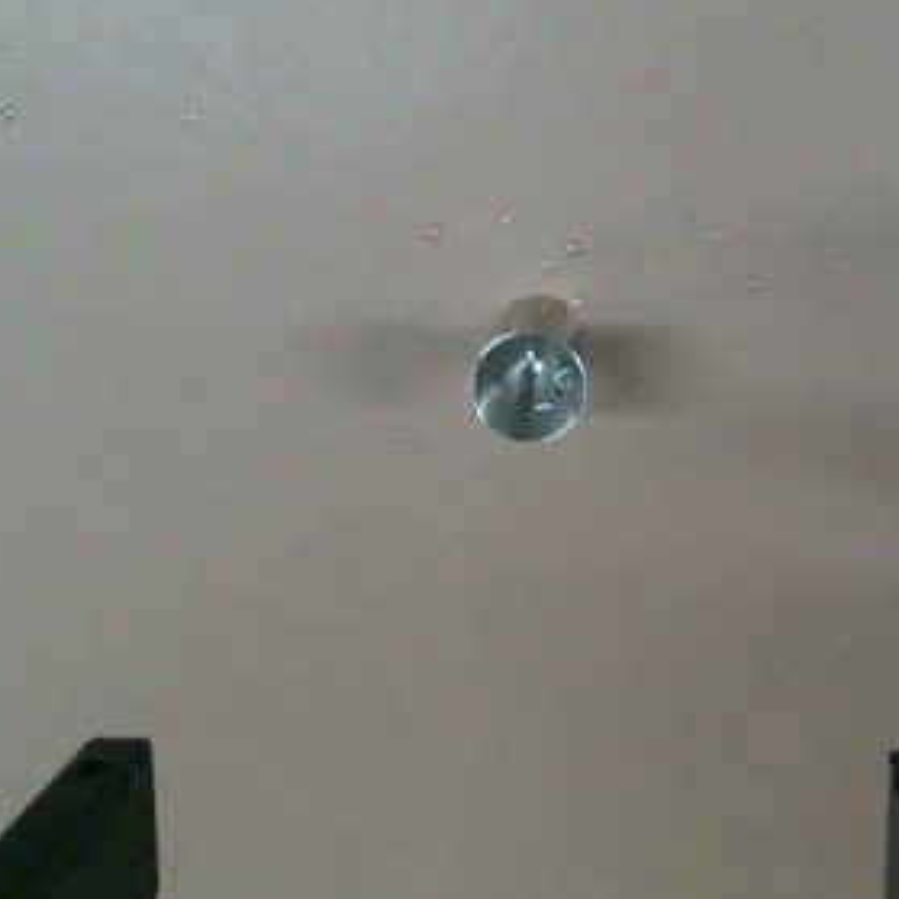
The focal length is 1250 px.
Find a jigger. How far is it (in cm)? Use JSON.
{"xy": [530, 385], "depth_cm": 52.3}
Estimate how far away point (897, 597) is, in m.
0.659
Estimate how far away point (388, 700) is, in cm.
66.9
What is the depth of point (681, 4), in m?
0.601
